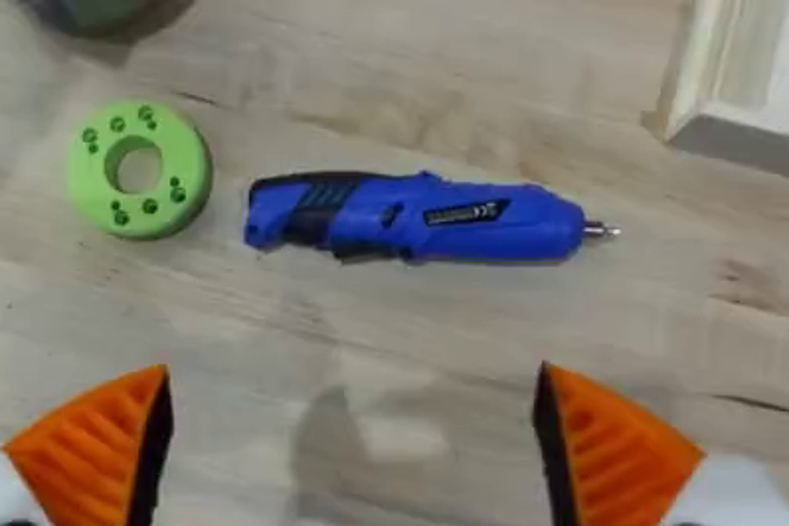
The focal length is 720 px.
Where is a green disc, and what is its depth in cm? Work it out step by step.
Pixel: (127, 127)
Edges: (68, 171), (210, 171)
Apparent size = 210 − 68 = 142 px
True size ≈ 9.0 cm
Depth = focal length × true size / apparent size = 720 × 9.0 / 142 = 45.6 cm
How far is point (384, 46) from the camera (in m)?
0.477
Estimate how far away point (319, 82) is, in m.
0.476
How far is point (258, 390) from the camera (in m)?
0.462
